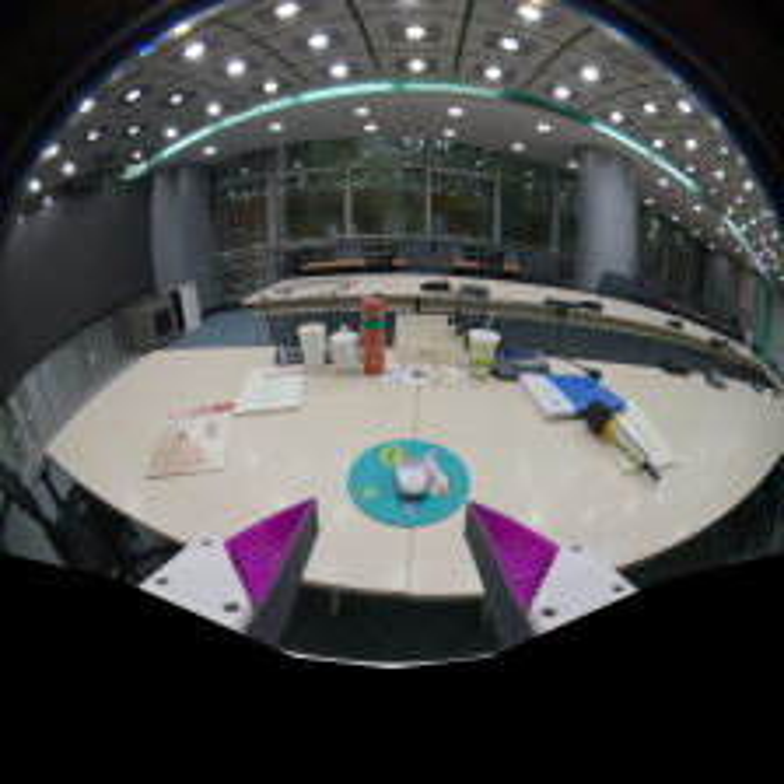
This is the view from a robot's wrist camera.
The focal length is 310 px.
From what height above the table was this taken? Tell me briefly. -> The camera is 41.4 cm above the table.
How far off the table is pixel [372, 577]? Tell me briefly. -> Pixel [372, 577] is 0.0 cm above the table.
